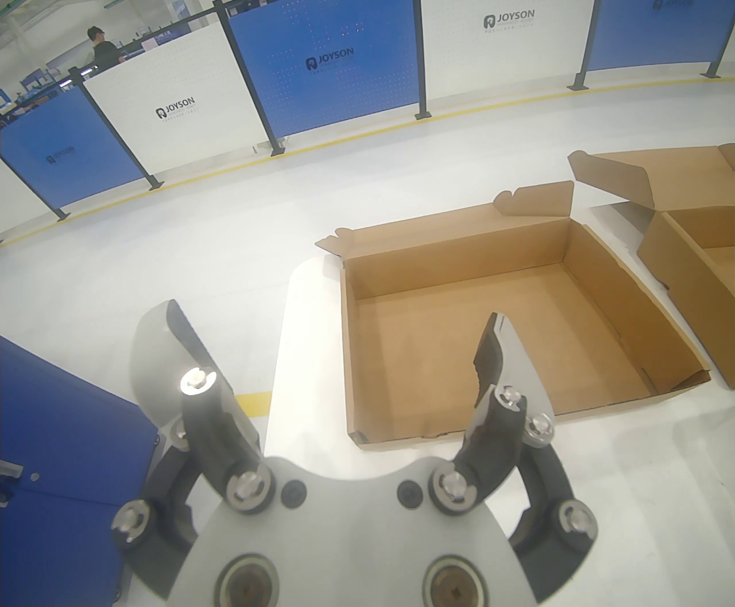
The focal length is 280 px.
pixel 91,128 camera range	2.63 m
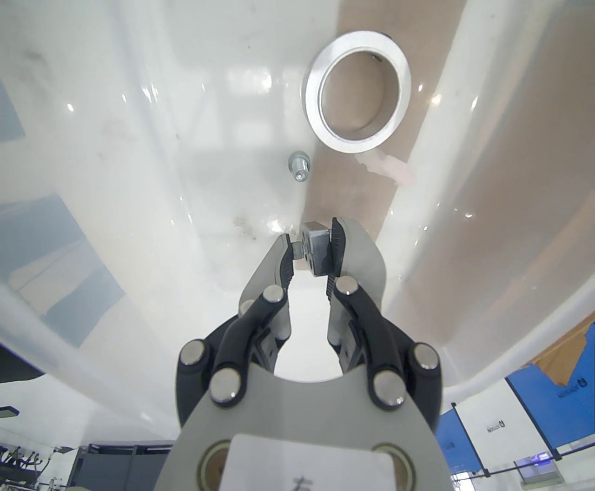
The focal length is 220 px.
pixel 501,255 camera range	0.13 m
